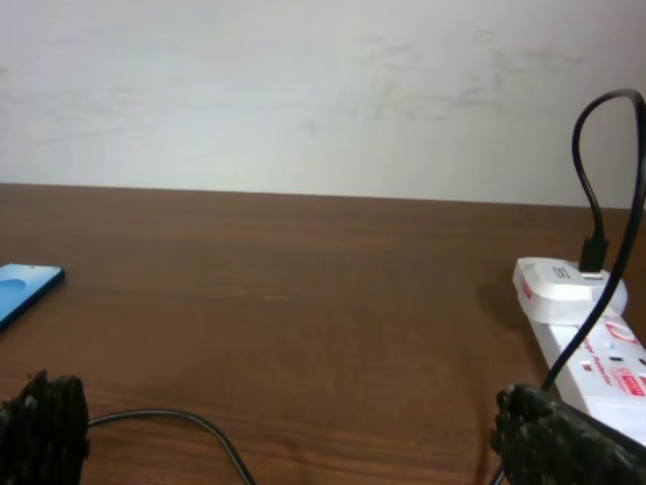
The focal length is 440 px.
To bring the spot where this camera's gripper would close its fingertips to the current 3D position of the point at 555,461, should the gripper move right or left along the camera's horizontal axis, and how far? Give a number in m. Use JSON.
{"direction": "right", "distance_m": 0.047}

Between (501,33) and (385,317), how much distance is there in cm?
36.9

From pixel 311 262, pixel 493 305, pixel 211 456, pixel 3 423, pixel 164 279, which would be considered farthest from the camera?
pixel 311 262

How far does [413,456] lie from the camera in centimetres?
27.4

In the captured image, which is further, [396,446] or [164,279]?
[164,279]

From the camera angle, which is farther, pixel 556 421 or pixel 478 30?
pixel 478 30

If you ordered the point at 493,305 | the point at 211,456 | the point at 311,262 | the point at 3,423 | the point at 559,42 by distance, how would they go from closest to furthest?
the point at 3,423, the point at 211,456, the point at 493,305, the point at 311,262, the point at 559,42

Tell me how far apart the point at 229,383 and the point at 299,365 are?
55mm

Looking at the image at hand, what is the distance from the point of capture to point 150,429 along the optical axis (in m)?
0.287

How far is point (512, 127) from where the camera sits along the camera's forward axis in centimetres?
56.8

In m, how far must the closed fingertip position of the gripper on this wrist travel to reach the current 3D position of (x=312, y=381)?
0.241

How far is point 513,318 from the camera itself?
0.395 meters

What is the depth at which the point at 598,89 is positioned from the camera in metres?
0.537

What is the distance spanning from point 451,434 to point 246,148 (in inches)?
18.04

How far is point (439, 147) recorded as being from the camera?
589 mm

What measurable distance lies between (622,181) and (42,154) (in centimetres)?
83.0

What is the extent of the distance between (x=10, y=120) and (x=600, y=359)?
2.575 feet

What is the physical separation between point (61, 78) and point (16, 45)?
0.071 meters

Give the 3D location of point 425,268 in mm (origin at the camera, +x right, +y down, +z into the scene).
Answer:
(107, 28, 466)

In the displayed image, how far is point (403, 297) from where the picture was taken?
421 millimetres

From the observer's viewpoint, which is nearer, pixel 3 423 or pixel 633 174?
pixel 3 423

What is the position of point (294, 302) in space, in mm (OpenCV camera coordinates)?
(-28, 56, 411)

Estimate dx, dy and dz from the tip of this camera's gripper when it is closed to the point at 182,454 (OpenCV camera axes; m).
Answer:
(-0.084, 0.100, 0.176)

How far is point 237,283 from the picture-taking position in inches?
17.20

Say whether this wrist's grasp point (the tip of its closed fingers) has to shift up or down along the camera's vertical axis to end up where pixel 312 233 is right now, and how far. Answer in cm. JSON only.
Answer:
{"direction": "up", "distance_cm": 4.5}

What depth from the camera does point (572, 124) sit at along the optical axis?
559 millimetres

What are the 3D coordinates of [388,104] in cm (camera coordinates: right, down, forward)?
(8.3, -17.8, 56.8)
